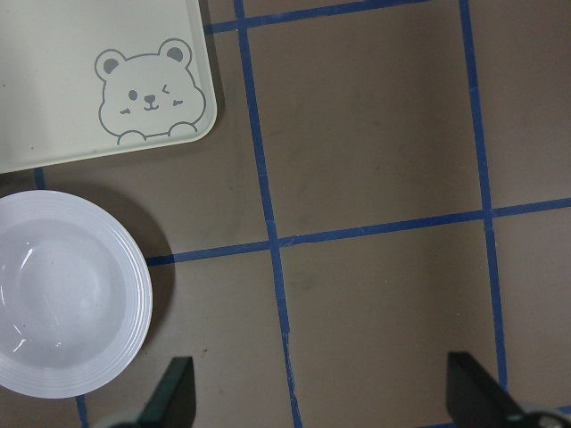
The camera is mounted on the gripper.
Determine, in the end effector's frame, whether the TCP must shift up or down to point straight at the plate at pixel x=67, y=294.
Down
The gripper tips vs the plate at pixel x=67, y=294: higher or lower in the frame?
Lower
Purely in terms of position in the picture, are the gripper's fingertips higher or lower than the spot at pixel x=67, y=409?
Higher
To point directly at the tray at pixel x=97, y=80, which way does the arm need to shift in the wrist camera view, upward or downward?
Up
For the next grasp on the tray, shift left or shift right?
Left
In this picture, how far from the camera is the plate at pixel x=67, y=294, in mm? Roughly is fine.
About 464 mm
